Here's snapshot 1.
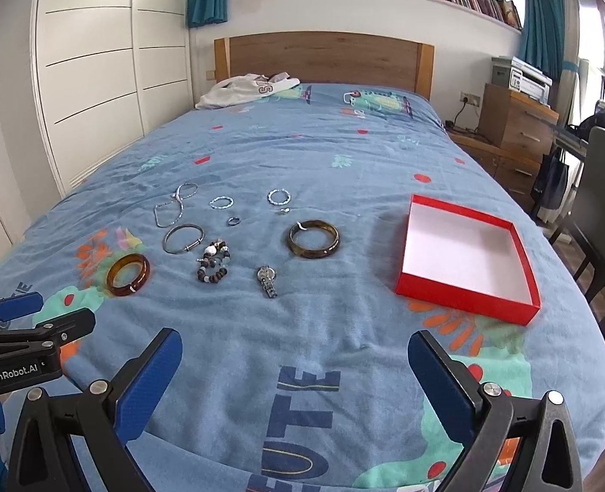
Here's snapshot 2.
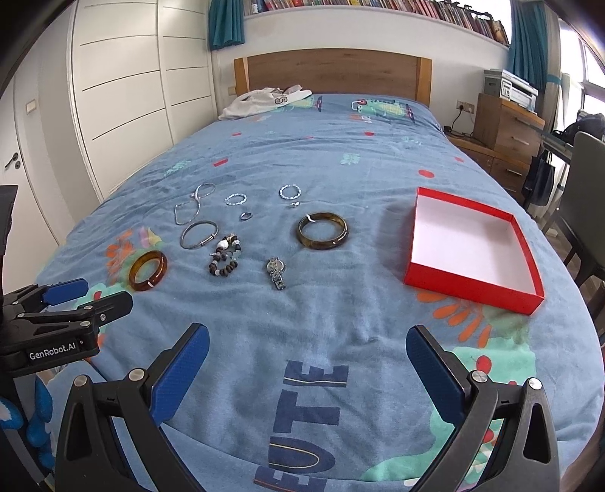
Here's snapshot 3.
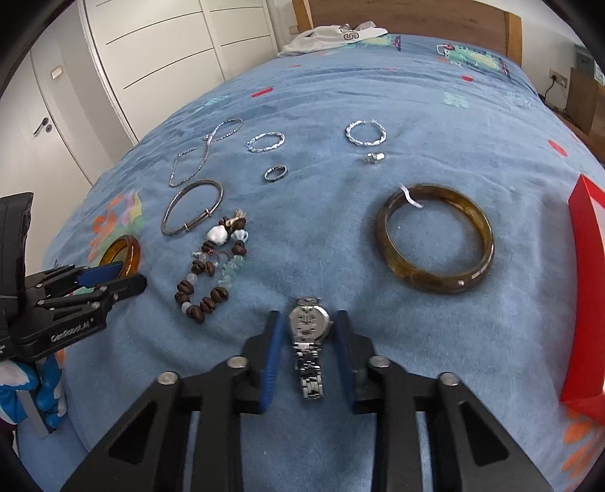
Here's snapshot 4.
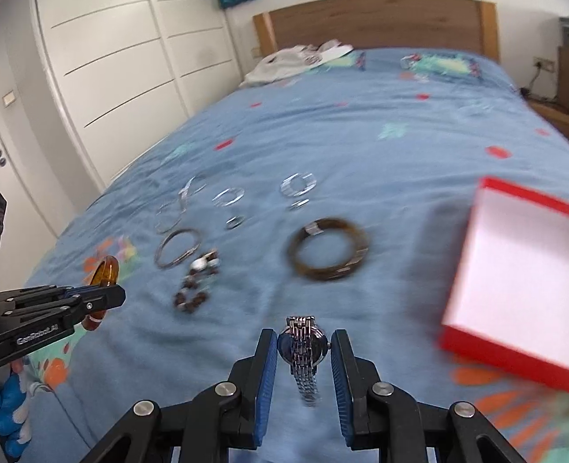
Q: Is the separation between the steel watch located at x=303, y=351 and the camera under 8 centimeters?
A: No
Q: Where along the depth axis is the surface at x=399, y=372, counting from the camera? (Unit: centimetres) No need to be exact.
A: 16 centimeters
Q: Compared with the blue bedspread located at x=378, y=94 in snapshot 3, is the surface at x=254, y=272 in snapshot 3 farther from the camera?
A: No
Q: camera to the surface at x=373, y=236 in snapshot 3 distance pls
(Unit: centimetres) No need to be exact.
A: 13 centimeters
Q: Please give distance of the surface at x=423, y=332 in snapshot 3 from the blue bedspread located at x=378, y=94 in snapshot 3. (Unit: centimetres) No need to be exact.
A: 33 centimeters
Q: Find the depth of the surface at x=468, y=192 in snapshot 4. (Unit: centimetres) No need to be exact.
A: 28 centimeters
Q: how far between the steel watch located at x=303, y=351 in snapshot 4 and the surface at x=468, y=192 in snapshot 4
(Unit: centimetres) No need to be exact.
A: 30 centimeters
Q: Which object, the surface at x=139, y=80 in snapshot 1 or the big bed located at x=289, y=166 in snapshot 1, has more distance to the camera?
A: The surface at x=139, y=80 in snapshot 1
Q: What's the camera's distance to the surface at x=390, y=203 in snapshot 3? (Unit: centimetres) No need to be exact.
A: 14 centimeters
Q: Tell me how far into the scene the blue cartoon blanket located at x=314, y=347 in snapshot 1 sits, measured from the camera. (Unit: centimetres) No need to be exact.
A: 26 centimeters
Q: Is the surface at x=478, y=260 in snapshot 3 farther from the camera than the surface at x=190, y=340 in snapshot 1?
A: No
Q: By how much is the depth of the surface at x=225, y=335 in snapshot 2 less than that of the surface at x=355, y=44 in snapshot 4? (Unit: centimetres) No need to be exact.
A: 115 centimeters
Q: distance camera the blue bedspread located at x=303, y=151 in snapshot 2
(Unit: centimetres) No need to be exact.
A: 61 centimeters
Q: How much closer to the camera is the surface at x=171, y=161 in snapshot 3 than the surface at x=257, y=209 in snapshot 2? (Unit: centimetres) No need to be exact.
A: 13 centimeters
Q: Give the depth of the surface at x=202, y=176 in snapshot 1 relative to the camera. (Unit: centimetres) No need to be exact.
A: 55 centimeters
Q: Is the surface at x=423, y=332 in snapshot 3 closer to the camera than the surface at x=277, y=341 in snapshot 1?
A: Yes
